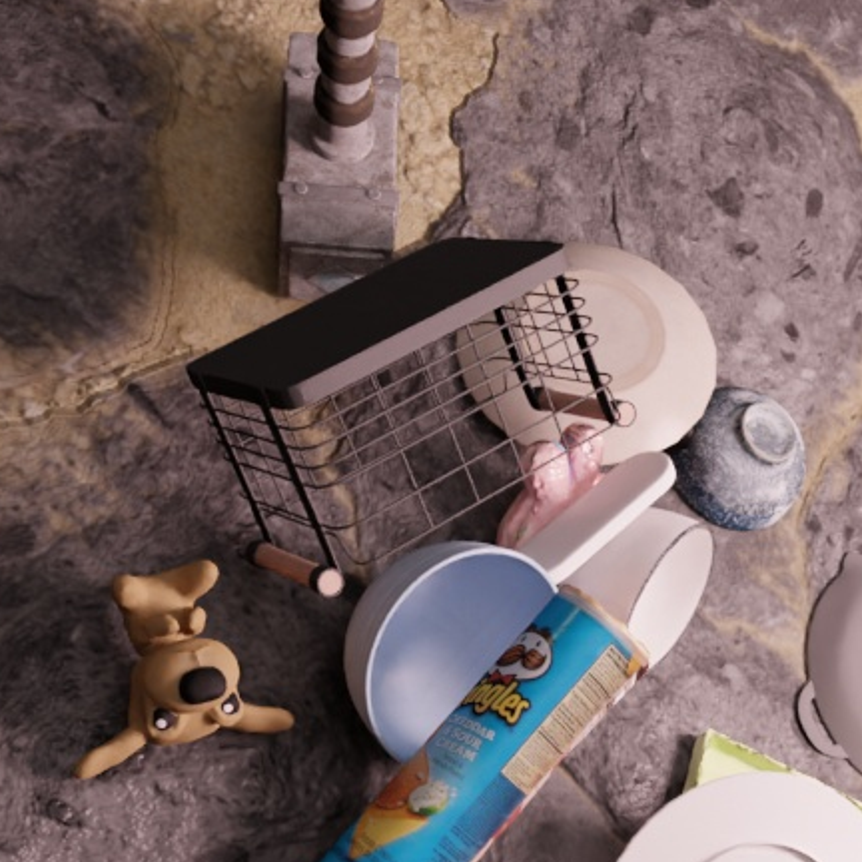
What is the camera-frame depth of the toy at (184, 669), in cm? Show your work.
Edges: (75, 771), (294, 718)
Actual size parallel to the image plane ~ 13.1 cm
Apparent size = sqrt((294 - 75)**2 + (771 - 718)**2) = 225 px
Focal length ~ 1830 px
Distance = focal length * actual size / apparent size = 1830 * 13.1 / 225 = 106.5 cm
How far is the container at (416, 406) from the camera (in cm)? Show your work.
Edges: (242, 494), (599, 334)
Actual size parallel to the image plane ~ 24.2 cm
Apparent size = sqrt((599 - 242)**2 + (494 - 334)**2) = 391 px
Distance = focal length * actual size / apparent size = 1830 * 24.2 / 391 = 113.3 cm
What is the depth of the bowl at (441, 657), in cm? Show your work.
Edges: (528, 555), (371, 733)
Actual size parallel to the image plane ~ 14.9 cm
Apparent size = sqrt((528 - 371)**2 + (733 - 555)**2) = 237 px
Distance = focal length * actual size / apparent size = 1830 * 14.9 / 237 = 115.1 cm
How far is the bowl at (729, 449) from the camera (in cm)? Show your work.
Edges: (737, 386), (737, 531)
Actual size parallel to the image plane ~ 10.8 cm
Apparent size = 531 - 386 = 145 px
Distance = focal length * actual size / apparent size = 1830 * 10.8 / 145 = 136.3 cm
